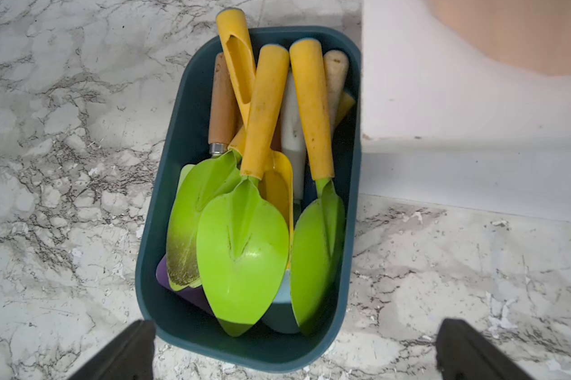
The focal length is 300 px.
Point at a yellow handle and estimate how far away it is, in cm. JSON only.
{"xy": [267, 110], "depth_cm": 23.2}
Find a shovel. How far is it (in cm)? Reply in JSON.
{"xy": [243, 245], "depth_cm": 20.8}
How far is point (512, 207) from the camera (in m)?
0.229
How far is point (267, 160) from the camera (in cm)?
23.3
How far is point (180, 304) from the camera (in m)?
0.249
